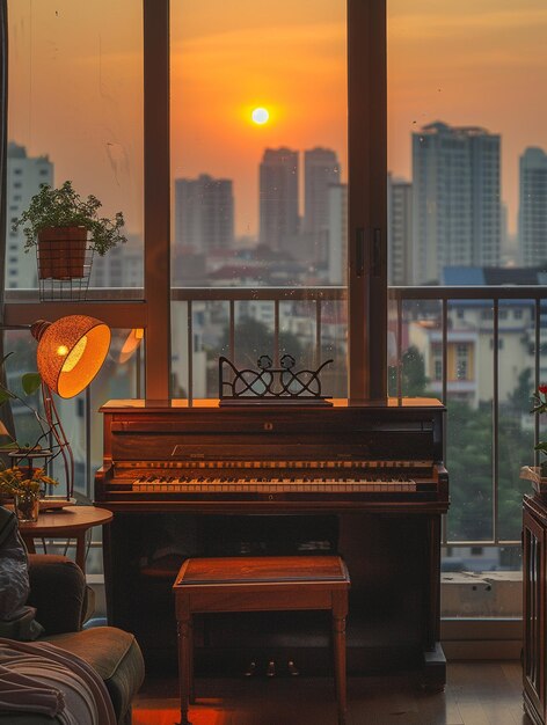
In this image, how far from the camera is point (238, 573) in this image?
370cm

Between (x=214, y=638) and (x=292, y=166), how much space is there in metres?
1.80

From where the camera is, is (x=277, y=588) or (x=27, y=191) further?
(x=27, y=191)

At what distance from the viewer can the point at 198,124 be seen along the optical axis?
461 cm

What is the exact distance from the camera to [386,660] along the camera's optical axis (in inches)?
164

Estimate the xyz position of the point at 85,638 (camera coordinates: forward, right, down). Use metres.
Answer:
(3.18, -0.50, 0.73)

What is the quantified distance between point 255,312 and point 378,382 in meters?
0.55

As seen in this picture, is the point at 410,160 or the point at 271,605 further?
the point at 410,160

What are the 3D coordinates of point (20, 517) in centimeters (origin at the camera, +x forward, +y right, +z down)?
(374, -79, 48)

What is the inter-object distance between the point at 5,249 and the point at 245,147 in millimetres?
991

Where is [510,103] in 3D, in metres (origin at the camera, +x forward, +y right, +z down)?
(4.57, 0.90, -0.98)

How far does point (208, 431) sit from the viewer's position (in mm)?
4113

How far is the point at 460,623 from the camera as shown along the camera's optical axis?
179 inches

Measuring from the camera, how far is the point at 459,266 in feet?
15.2

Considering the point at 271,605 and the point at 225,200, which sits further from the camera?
the point at 225,200

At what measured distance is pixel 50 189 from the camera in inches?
180

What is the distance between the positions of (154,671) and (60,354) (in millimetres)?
1182

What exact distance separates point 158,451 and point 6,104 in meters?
1.43

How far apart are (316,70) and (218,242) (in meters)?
0.76

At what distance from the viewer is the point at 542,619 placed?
3.54 metres

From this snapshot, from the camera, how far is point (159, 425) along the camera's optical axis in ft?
13.5
